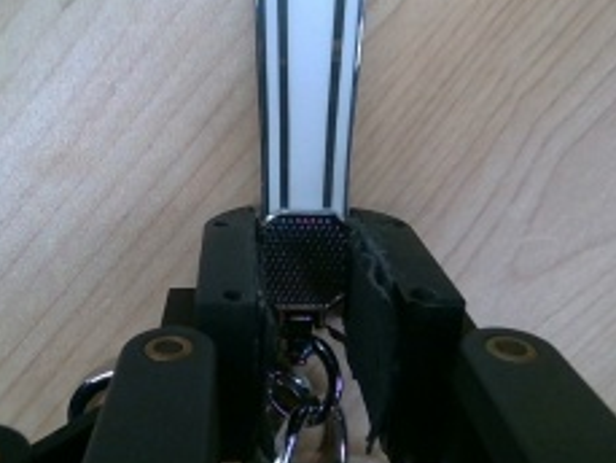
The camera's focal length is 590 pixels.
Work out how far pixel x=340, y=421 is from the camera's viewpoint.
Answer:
9.5 cm.
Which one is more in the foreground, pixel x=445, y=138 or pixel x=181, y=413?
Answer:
Pixel x=181, y=413.
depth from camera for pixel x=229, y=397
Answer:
7.7 cm.
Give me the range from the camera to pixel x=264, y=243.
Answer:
8.9 cm.
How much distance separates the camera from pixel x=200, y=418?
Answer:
6.0 cm.
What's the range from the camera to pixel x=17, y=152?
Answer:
10.1 cm.
